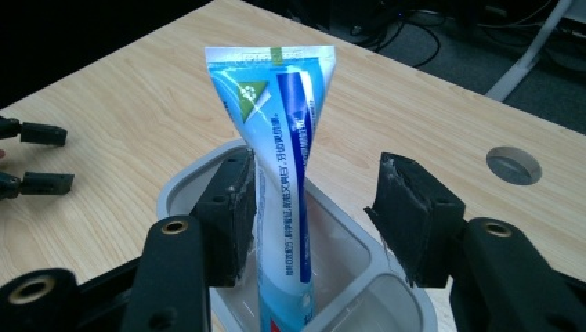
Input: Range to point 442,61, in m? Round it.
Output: 1.42 m.
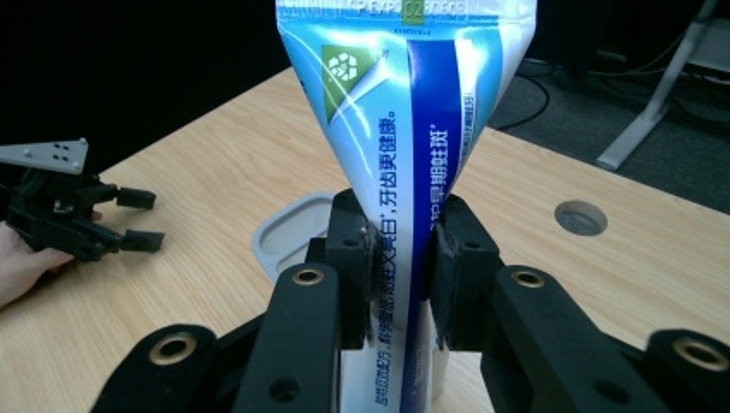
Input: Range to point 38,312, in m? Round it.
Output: 0.38 m.
